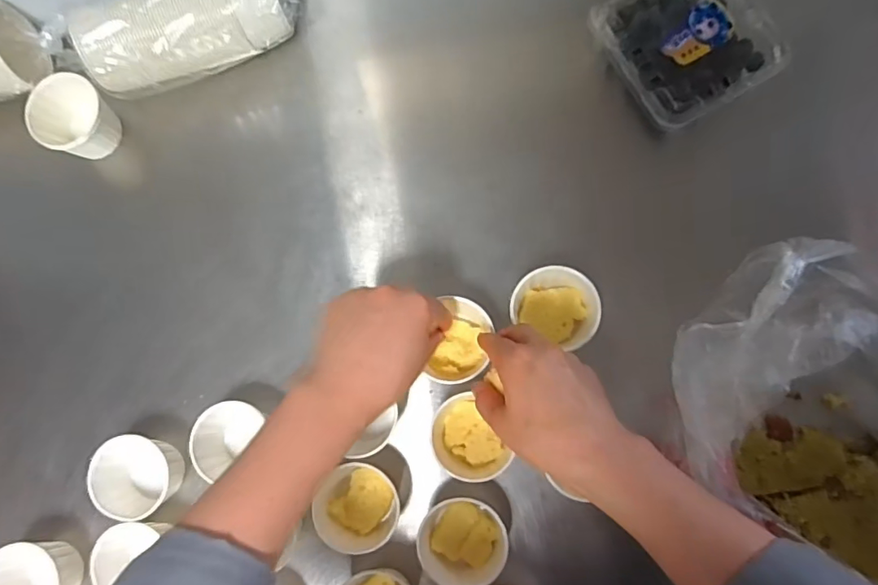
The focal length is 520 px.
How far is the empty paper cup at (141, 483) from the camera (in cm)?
43.1
